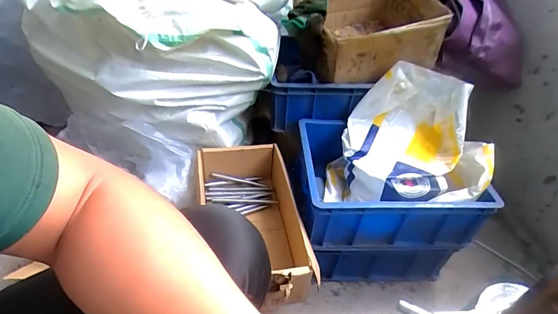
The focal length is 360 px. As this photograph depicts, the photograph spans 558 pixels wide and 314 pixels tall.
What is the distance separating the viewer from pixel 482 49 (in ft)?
2.922

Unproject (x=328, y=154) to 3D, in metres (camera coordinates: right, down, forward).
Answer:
(0.128, -0.006, 0.921)

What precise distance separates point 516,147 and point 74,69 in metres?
1.195

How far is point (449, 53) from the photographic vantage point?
2.983 feet

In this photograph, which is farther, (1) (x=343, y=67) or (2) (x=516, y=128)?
(2) (x=516, y=128)

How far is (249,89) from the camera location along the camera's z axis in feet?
2.711

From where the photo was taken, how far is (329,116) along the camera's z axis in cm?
89.5

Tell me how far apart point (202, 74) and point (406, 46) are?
1.480 feet

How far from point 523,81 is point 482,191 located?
0.483m

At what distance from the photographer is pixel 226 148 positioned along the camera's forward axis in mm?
878

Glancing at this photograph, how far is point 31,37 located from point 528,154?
1315 mm

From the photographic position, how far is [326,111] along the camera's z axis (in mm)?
880

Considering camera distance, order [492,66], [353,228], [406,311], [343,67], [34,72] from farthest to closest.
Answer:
[34,72], [492,66], [343,67], [353,228], [406,311]

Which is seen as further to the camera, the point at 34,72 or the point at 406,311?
the point at 34,72

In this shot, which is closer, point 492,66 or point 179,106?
point 179,106

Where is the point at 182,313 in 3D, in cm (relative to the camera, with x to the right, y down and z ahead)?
(-6.7, 10.8, 24.7)

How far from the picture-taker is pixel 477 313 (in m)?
0.384

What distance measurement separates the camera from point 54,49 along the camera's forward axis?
78.7 cm

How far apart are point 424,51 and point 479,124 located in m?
0.443

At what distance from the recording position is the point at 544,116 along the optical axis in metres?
0.971

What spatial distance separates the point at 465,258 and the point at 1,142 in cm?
99.9

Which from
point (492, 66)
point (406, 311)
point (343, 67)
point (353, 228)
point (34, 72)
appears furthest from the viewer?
point (34, 72)

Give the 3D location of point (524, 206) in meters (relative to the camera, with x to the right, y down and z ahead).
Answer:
(0.700, 0.141, 1.018)
